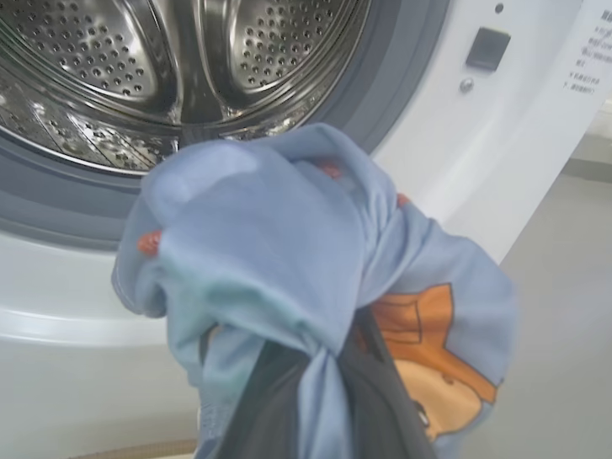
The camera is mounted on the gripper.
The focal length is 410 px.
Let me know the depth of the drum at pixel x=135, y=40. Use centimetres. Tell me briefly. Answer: The camera depth at the drum at pixel x=135, y=40 is 51.5cm.
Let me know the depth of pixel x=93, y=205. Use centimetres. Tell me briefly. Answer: The camera depth at pixel x=93, y=205 is 27.6cm.
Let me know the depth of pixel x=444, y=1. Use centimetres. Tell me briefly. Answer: The camera depth at pixel x=444, y=1 is 22.1cm.
